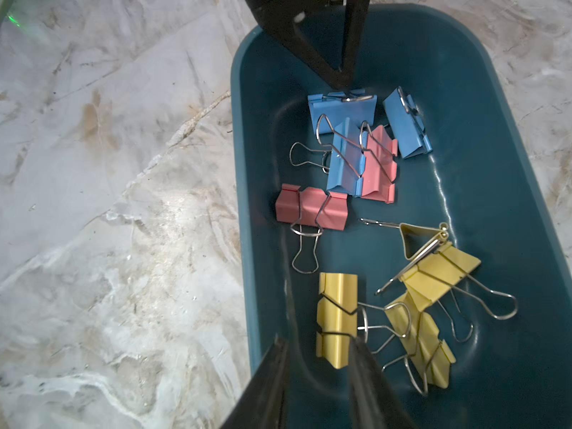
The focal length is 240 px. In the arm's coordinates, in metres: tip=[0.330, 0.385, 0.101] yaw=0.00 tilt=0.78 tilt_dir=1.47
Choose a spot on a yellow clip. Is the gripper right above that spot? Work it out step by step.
Yellow clip: pixel (336, 315)
Spot straight below the gripper: (310, 326)
Offset right in the image ≈ 0.016 m
Offset up in the image ≈ 0.007 m
Image right, in the arm's axes = (cos(yaw), sin(yaw)) = (cos(0.00), sin(0.00)) = (1.000, 0.000)
Image up, in the arm's axes = (-sin(yaw), cos(yaw)) = (0.000, 1.000)
Move = offset right × image right + offset up × image up = 0.016 × (1.000, 0.000) + 0.007 × (0.000, 1.000) = (0.016, 0.007) m
Target = tip + move = (0.330, 0.385) + (0.016, 0.007) = (0.346, 0.392) m
Distance to move = √(0.016² + 0.007²) = 0.017 m
Lined up (within 0.02 m)? 0.017 < 0.02, so yes
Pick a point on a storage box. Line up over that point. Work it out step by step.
Storage box: pixel (501, 186)
Spot straight below the gripper: (310, 326)
Offset right in the image ≈ 0.116 m
Offset up in the image ≈ 0.081 m
Image right, in the arm's axes = (cos(yaw), sin(yaw)) = (cos(0.00), sin(0.00)) = (1.000, 0.000)
Image up, in the arm's axes = (-sin(yaw), cos(yaw)) = (0.000, 1.000)
Move = offset right × image right + offset up × image up = 0.116 × (1.000, 0.000) + 0.081 × (0.000, 1.000) = (0.116, 0.081) m
Target = tip + move = (0.330, 0.385) + (0.116, 0.081) = (0.446, 0.466) m
Distance to move = √(0.116² + 0.081²) = 0.141 m
Lined up before the move (within 0.02 m)? 0.141 ≥ 0.02, so no
